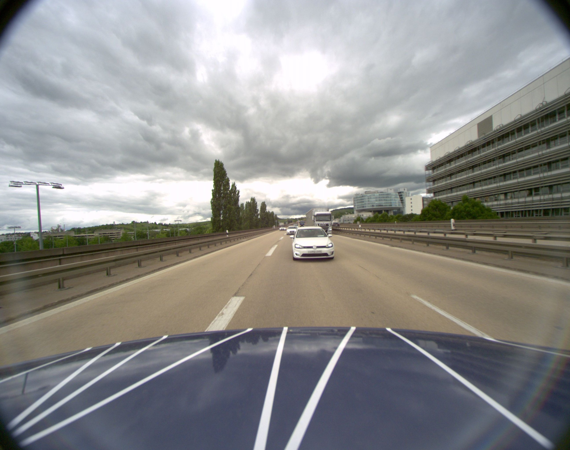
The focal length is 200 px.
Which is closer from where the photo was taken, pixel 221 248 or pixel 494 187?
pixel 221 248

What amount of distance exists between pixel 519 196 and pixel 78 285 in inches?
2654

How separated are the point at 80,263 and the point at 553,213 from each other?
6390cm

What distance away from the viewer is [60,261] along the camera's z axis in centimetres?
601

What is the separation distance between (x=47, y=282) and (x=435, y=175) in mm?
89340

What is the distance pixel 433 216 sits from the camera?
41.6 meters

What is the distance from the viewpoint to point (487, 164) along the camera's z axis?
163 ft

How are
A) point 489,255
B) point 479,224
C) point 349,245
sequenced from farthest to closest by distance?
point 479,224 → point 349,245 → point 489,255

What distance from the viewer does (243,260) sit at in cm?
998

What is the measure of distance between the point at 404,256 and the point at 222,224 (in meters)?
46.9

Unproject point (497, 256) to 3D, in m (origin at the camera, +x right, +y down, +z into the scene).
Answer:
(8.11, 1.14, 7.69)

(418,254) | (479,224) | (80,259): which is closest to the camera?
(80,259)

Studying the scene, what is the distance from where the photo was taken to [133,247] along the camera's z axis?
867cm

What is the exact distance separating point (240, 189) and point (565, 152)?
224ft

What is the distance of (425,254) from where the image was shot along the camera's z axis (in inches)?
378

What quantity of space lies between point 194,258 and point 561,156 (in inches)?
2387

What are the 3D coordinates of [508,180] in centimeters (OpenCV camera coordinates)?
(5029, -1064, 4526)

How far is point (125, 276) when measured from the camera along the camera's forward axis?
22.9 feet

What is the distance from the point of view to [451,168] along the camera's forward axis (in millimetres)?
60416

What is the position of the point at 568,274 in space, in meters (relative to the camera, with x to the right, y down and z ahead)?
(7.39, 1.23, 5.24)

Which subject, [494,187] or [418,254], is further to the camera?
[494,187]

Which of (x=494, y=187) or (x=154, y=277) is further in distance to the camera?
(x=494, y=187)

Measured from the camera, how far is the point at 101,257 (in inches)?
288
